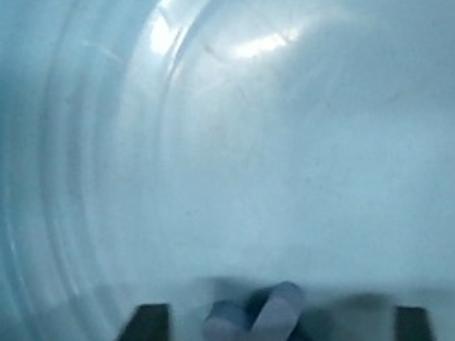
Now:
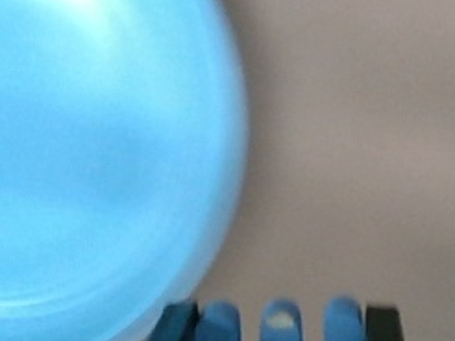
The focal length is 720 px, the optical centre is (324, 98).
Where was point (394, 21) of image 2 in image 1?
out of view
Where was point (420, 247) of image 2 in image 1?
out of view
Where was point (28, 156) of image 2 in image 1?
out of view
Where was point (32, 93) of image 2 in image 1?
out of view
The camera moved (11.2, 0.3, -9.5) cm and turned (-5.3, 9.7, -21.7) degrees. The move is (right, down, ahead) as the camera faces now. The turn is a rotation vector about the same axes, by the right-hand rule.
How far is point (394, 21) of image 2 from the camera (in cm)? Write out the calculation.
Match in image 1: out of view, so can't triangulate
Estimated depth ≈ 25.5 cm
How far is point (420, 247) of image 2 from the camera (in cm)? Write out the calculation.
Match in image 1: out of view, so can't triangulate
Estimated depth ≈ 27.0 cm
